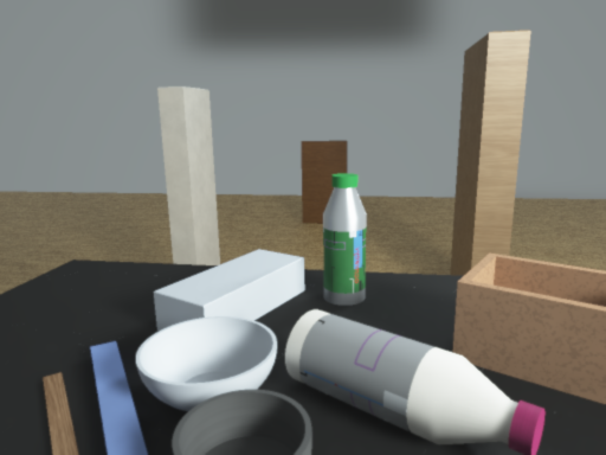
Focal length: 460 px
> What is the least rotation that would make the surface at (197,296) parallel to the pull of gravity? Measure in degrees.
89 deg
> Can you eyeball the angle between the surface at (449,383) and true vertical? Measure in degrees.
47 deg
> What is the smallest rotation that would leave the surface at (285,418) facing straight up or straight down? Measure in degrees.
86 deg
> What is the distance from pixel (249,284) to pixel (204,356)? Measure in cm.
10.5 cm
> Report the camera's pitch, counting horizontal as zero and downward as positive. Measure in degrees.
14 deg
